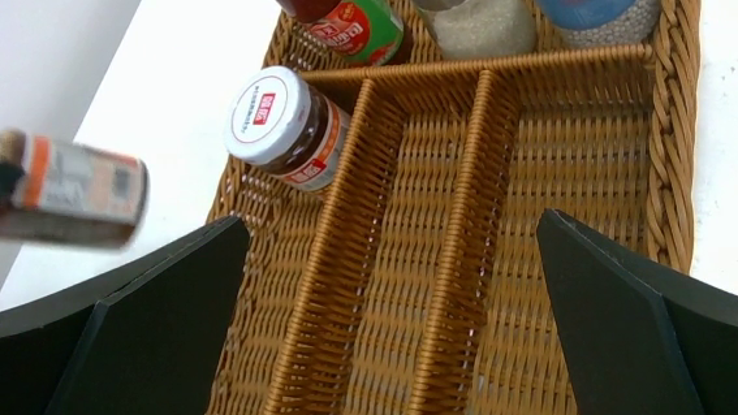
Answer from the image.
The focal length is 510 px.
The approach-axis offset between the TCP and the wicker tray at [677, 102] is 7.9 cm.
To line the gripper up with the wicker tray at [677, 102], it needs to move 12.3 cm to the right.
